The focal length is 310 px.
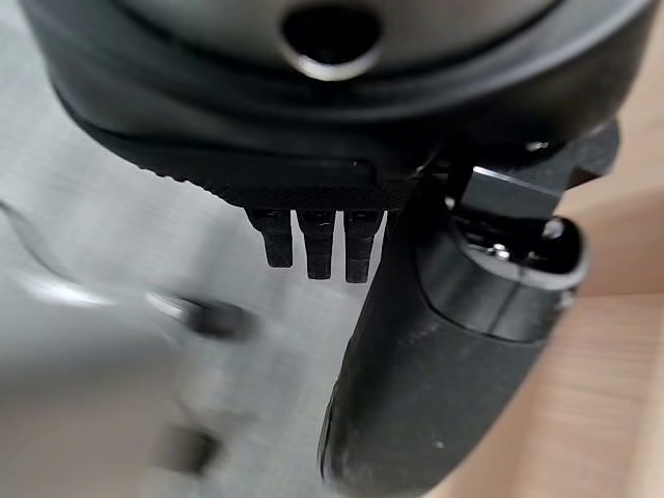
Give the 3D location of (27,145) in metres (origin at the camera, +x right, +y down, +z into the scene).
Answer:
(-0.508, -0.185, 0.498)

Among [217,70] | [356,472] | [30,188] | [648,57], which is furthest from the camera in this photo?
[30,188]

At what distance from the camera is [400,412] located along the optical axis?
0.225ft

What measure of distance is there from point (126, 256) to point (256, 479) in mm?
456

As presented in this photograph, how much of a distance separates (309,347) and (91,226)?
1.400 ft

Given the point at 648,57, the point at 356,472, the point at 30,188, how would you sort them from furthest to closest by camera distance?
the point at 30,188, the point at 648,57, the point at 356,472

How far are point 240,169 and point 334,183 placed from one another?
0.018 metres

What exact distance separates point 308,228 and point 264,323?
1.642ft

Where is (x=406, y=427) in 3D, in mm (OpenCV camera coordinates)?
(14, 37, 70)

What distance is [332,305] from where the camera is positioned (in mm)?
652

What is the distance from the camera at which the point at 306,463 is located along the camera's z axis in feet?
1.995

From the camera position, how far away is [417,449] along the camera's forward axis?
0.073 m

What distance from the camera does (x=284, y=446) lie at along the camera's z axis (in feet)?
1.951

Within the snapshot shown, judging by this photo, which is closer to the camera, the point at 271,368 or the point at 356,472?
the point at 356,472

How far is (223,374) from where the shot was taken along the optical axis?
564 mm

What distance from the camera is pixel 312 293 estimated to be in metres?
0.640

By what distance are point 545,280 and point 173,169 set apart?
0.071 m

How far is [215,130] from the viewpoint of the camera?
0.051 m

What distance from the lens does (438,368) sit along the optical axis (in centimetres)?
6.1

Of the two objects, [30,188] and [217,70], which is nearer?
[217,70]

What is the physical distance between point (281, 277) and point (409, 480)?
0.558 metres

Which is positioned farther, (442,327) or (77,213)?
(77,213)

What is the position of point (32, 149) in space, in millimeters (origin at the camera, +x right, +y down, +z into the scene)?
(-500, -178, 499)
